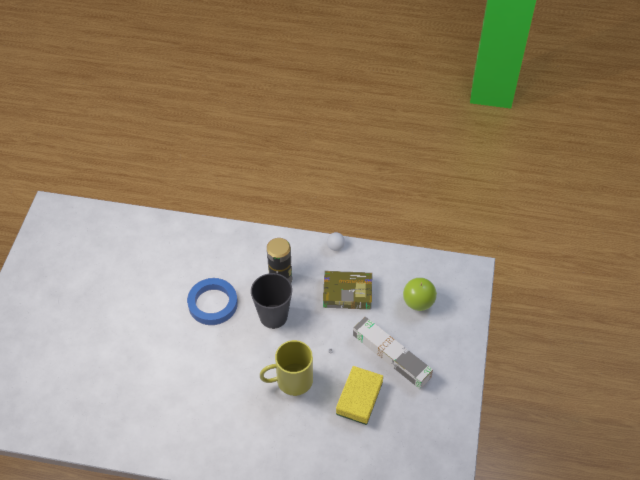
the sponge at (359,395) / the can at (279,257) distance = 0.34 m
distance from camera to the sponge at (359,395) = 1.94 m
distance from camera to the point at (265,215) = 3.17 m
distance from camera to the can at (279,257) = 2.03 m
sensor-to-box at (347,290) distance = 2.09 m
